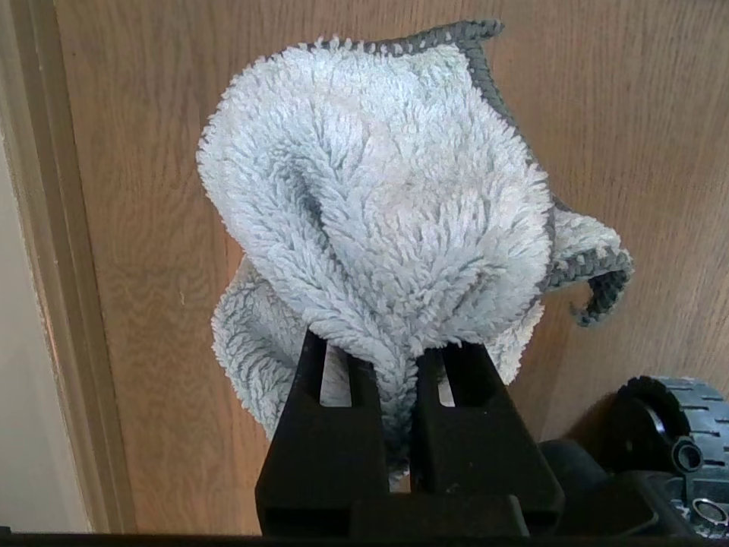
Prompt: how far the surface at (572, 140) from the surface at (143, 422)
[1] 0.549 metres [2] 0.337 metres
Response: [1]

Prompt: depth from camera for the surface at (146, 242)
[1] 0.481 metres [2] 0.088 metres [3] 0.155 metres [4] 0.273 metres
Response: [1]

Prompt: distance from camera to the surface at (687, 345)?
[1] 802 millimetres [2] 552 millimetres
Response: [2]

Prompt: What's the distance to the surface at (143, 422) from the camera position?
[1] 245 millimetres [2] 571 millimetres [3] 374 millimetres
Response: [2]

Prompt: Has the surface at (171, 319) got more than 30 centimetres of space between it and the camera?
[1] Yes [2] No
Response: [1]

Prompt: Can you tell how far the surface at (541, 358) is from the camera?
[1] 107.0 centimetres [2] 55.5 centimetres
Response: [2]

